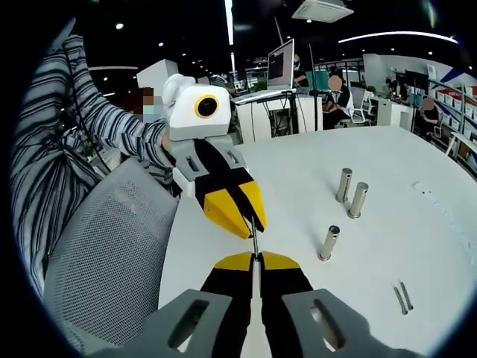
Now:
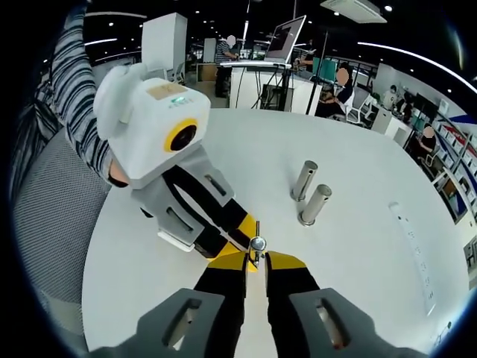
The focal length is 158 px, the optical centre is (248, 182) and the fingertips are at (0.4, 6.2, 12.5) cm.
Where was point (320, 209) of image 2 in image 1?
[363, 201]
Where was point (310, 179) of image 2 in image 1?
[349, 182]
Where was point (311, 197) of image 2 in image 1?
[354, 194]
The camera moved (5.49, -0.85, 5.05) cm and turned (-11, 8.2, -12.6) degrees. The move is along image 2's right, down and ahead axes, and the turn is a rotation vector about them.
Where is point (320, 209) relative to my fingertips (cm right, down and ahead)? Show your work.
Match in image 1: (363, 201)
Lens distortion: too large to triangulate
Depth ≈ 18.1 cm
Right of the camera ≈ 8.9 cm
Down from the camera ≈ 3.3 cm
Offset = (right, down, depth) − fingertips = (8.9, 3.3, 18.1) − (0.4, 6.2, 12.5) = (8.5, -2.9, 5.6) cm
Between the fingers? no
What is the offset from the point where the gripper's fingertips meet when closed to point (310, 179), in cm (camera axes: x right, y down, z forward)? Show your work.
Match in image 1: (349, 182)
Lens distortion: too large to triangulate
Depth ≈ 20.8 cm
Right of the camera ≈ 8.6 cm
Down from the camera ≈ -0.4 cm
Offset = (right, down, depth) − fingertips = (8.6, -0.4, 20.8) − (0.4, 6.2, 12.5) = (8.2, -6.6, 8.3) cm
Between the fingers? no
